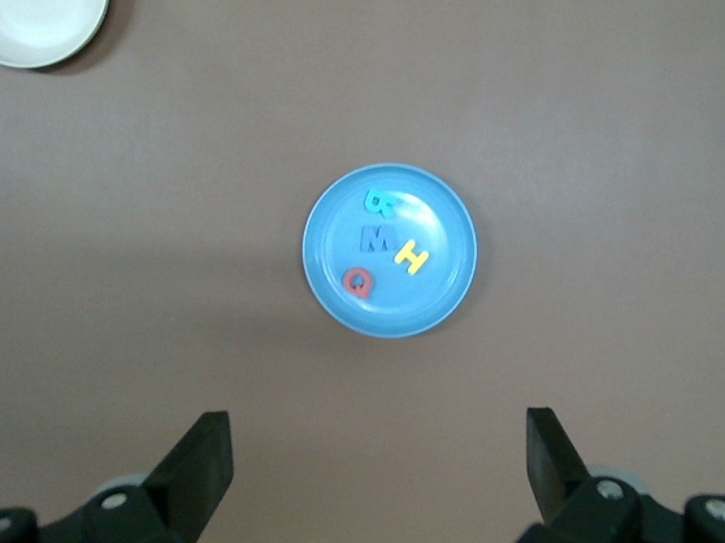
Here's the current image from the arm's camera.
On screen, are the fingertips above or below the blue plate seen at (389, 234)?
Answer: Below.
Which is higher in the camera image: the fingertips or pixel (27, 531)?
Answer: The fingertips.
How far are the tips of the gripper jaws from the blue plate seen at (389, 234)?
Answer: Approx. 0.42 metres.
